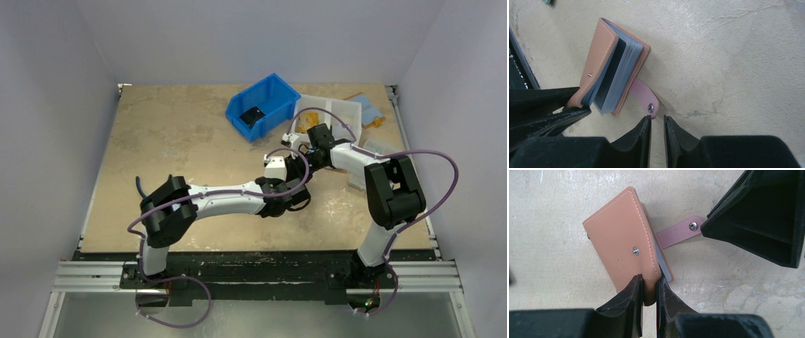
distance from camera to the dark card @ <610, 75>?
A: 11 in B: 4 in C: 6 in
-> C
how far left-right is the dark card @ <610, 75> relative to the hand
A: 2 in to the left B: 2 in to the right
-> A
